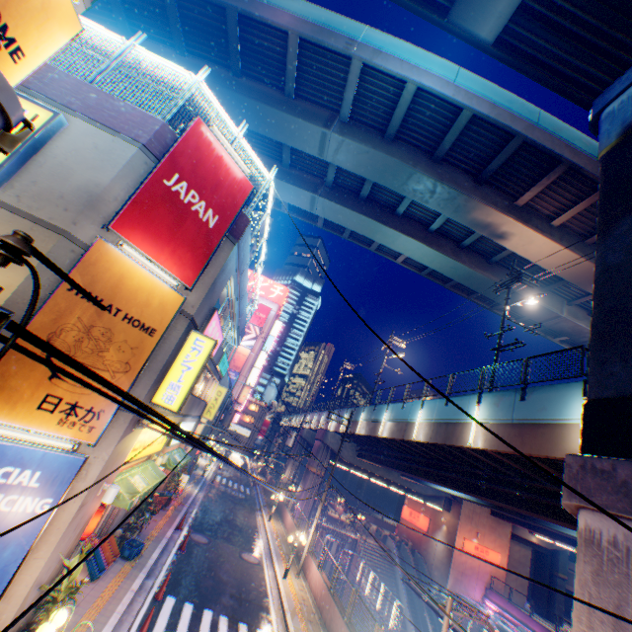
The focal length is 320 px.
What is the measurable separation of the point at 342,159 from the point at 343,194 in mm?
4189

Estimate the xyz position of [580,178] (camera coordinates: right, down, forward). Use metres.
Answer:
(14.51, -7.57, 17.36)

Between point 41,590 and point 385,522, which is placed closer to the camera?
point 41,590

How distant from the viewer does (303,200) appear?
24.8m

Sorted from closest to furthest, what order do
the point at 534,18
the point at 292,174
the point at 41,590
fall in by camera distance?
the point at 41,590
the point at 534,18
the point at 292,174

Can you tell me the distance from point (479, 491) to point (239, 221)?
18.1m

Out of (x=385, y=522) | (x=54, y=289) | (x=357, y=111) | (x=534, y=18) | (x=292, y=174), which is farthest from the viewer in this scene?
(x=385, y=522)

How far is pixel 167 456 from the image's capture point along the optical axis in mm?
16047

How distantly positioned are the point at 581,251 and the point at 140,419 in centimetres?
2536

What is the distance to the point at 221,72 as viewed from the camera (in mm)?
19359

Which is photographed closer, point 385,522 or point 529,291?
point 529,291

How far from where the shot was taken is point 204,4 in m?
16.9

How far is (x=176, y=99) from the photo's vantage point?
30.5ft

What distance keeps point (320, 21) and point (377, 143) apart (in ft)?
21.8

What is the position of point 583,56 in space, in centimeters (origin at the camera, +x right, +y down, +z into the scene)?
(1194, -1159, 1412)

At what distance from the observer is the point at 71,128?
798cm

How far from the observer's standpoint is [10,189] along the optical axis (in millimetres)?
7195

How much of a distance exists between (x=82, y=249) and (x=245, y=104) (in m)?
16.3

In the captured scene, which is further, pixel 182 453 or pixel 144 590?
pixel 182 453

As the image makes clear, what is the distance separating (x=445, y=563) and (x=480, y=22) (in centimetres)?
4475

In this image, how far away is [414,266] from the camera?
29.8 meters

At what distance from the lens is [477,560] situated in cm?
3397

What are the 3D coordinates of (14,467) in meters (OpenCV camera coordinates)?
(-6.33, 3.18, 6.63)
